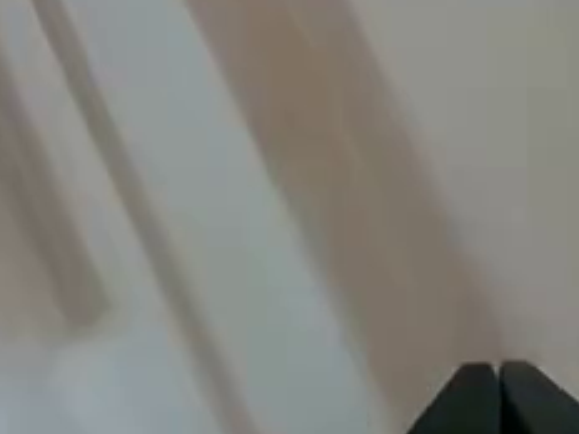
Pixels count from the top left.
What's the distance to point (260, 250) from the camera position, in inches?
8.2 inches
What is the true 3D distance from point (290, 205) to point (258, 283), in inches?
0.9 inches
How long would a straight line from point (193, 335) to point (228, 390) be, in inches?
0.7 inches
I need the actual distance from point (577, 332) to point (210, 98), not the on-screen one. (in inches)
4.4 inches
